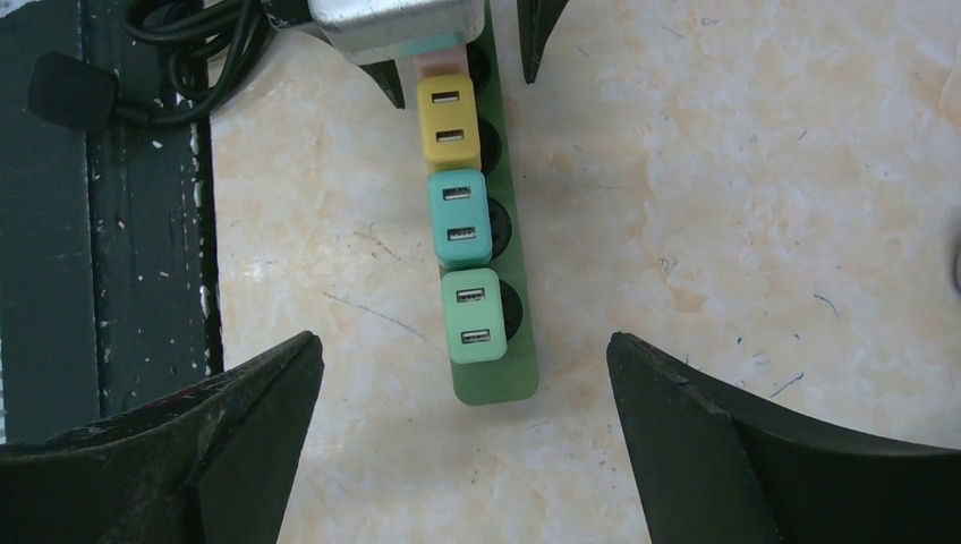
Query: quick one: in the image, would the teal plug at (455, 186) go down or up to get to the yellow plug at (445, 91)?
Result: up
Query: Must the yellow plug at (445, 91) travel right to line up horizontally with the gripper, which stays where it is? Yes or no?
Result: yes
